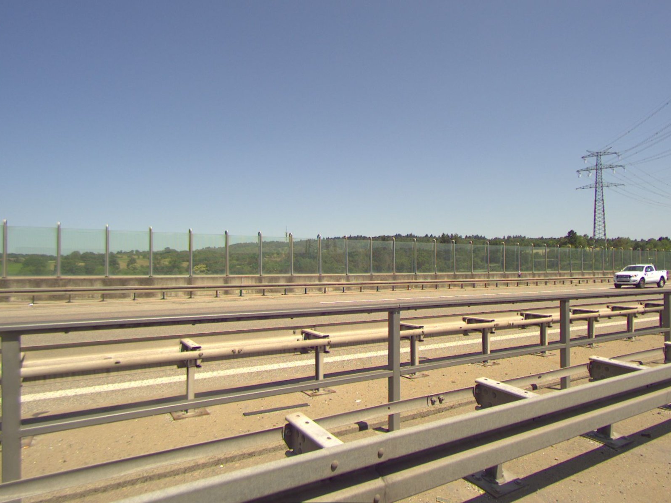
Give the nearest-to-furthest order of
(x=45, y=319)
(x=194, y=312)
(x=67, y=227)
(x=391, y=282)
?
(x=45, y=319) < (x=194, y=312) < (x=67, y=227) < (x=391, y=282)

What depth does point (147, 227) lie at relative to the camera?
21.4 m

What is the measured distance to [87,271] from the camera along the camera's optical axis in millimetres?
19949

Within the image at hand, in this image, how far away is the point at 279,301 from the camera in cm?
1839

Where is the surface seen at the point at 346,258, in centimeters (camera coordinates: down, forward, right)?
(43, 2755, 70)

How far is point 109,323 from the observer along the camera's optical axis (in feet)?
36.5

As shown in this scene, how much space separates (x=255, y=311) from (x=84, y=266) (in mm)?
11237

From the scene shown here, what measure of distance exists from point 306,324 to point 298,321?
1.52 ft

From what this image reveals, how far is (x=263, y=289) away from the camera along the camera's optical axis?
2417 cm

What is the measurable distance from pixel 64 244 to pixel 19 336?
12.4 meters

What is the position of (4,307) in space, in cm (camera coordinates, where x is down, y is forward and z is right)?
(211, 1608, -1298)

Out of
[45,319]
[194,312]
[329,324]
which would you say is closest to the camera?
[329,324]

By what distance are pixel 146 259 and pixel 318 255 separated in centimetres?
1004

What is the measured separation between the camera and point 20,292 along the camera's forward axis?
18368 mm

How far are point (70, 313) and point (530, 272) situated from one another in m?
35.6

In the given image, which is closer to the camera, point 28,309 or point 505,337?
point 505,337

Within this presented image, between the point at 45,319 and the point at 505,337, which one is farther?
the point at 45,319

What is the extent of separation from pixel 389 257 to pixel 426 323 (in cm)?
2426

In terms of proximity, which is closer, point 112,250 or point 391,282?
point 112,250

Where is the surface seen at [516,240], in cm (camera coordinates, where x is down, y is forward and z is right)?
(-95, 3684, 1607)

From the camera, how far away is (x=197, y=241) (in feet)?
74.3

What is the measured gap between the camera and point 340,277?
88.9 ft

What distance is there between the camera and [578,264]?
1648 inches
